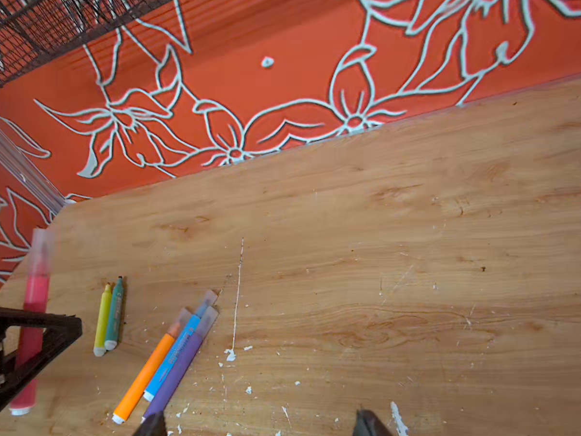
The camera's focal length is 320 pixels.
**If this scene were split into depth-ordered layers for compositing, would the layer for the pink pen at (41, 297) sit below the layer for the pen cap at (182, 319)?**
no

**If the image were mirrored left to right before planning, on which side, right or left, would the purple pen at (189, 351) appear?**
right

**If the gripper moved sideways into the pen cap at (182, 319), which side of the gripper, right or left, would trail behind the contact, as the camera sees it?**
right

**To get the pen cap at (182, 319) sharp after focusing on the pink pen at (41, 297), would the focus have to move farther out?**
yes

**If the pen cap at (182, 319) slides right in the image, does the sideways gap between it and the pink pen at (41, 297) get smaller?**
no

